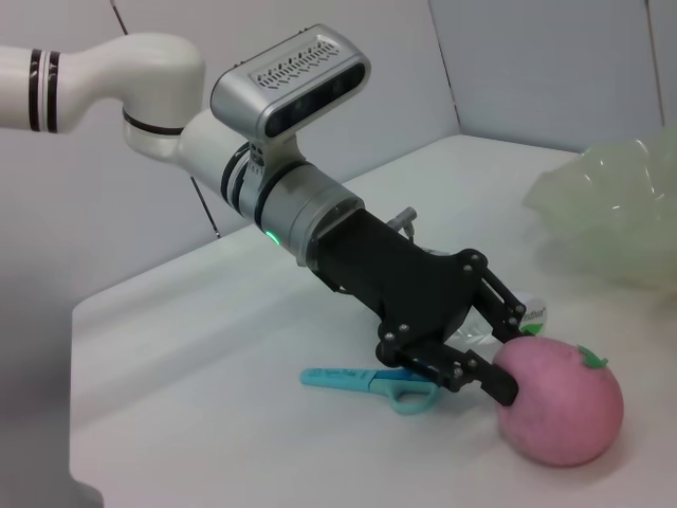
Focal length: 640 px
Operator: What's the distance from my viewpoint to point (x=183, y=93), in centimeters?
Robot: about 45.3 centimeters
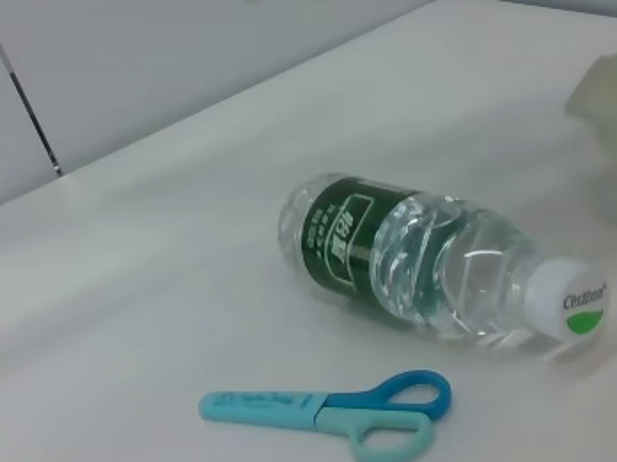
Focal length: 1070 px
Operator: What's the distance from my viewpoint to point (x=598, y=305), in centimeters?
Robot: about 42.6 centimeters
